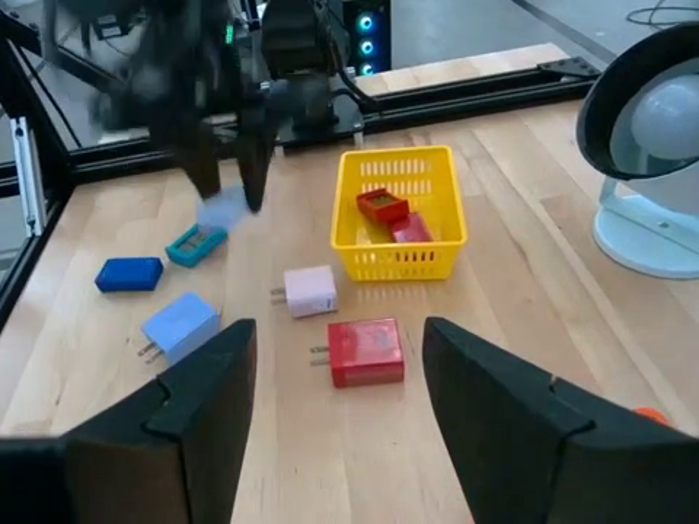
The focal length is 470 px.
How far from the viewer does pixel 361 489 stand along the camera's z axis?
0.313 m

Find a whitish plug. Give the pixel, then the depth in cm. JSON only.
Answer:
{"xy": [309, 291], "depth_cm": 40.9}

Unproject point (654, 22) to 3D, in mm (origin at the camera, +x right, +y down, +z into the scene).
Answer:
(1785, -1411, 2951)

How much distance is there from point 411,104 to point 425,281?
332mm

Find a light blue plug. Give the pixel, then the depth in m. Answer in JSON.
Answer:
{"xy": [181, 323], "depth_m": 0.393}

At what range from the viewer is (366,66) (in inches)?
96.89

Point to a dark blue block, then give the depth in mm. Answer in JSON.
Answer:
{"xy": [130, 274], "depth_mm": 459}

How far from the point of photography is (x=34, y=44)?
0.498 m

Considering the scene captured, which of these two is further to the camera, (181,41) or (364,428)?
(364,428)

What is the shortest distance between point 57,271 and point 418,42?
3054 mm

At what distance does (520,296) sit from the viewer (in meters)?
0.420

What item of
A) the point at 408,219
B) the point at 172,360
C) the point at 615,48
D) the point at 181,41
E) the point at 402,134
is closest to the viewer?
the point at 181,41

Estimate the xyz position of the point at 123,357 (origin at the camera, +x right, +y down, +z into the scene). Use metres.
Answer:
(-0.204, 0.086, 0.406)

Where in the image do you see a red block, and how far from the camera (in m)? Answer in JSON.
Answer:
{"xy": [363, 351], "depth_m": 0.361}

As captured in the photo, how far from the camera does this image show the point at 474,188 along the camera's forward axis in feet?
1.757

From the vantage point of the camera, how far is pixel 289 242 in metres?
0.500

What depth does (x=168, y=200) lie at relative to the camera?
579mm

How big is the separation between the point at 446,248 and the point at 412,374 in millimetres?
108

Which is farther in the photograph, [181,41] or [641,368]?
[641,368]

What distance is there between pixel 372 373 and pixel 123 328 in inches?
9.59

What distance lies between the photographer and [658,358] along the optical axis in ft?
1.207
